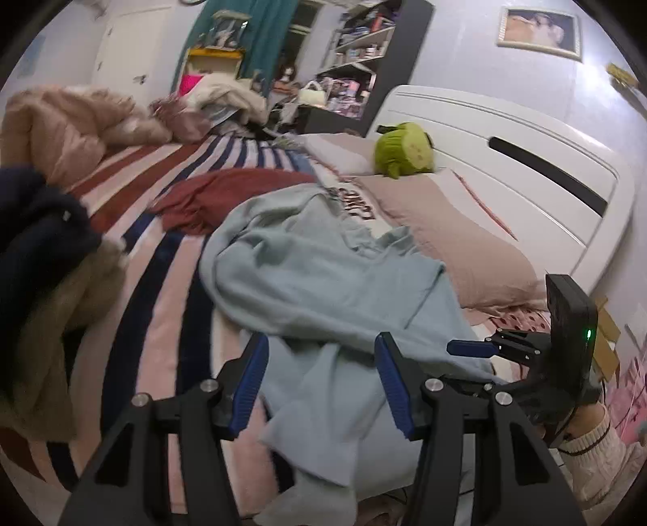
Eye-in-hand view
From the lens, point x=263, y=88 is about 213.3 cm away.
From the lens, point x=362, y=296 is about 32.2 cm away.
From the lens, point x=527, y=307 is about 43.0 cm away.
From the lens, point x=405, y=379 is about 8.0 cm away.
